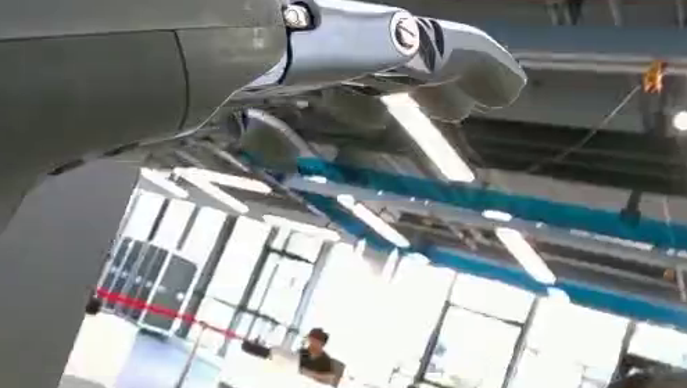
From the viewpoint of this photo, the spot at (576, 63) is 2.055 m away.
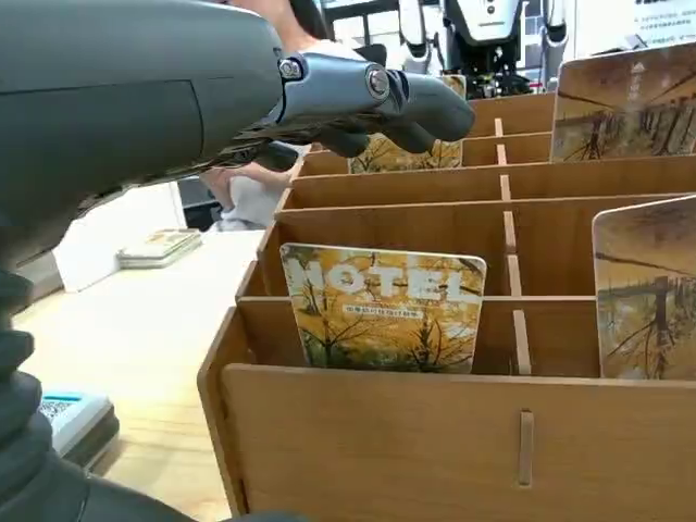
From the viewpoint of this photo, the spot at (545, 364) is 0.155 m away.
